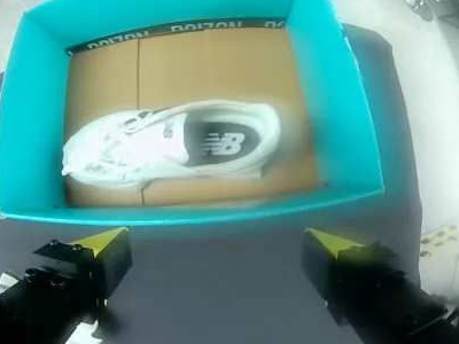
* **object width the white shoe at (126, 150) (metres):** 0.071
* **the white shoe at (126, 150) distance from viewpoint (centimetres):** 24.9
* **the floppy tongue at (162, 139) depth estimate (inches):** 9.2
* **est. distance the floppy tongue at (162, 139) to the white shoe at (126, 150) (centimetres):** 4.8
